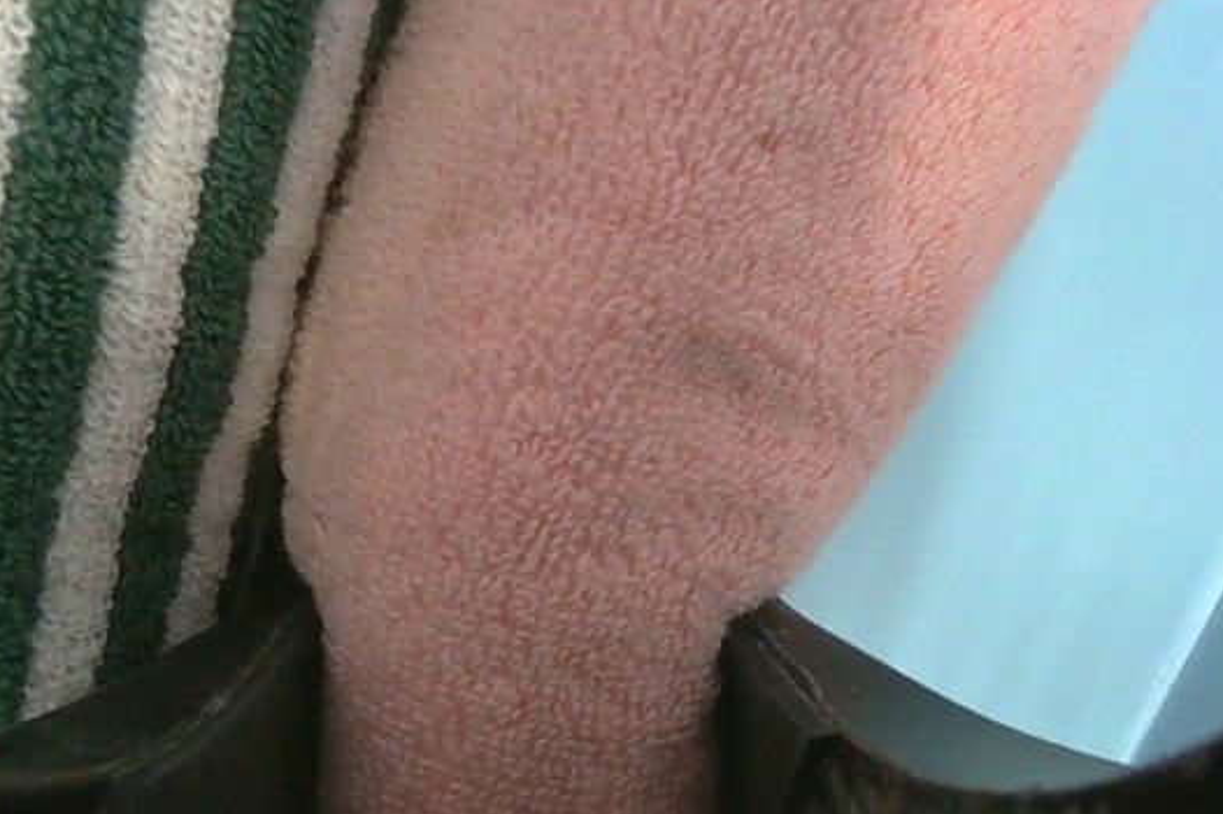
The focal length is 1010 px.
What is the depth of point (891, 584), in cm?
19.1
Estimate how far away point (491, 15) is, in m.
0.095
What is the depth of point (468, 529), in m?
0.097
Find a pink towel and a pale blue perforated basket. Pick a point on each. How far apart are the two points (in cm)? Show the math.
Pink towel: at (745, 80), depth ≈ 8.9 cm
Pale blue perforated basket: at (1163, 550), depth ≈ 19.6 cm
Difference in the image plane ≈ 11.8 cm
Depth difference = 19.6 - 8.9 = 10.7 cm
Total distance = √(difference in the image plane² + depth difference²) = √(11.8² + 10.7²) = 15.9 cm
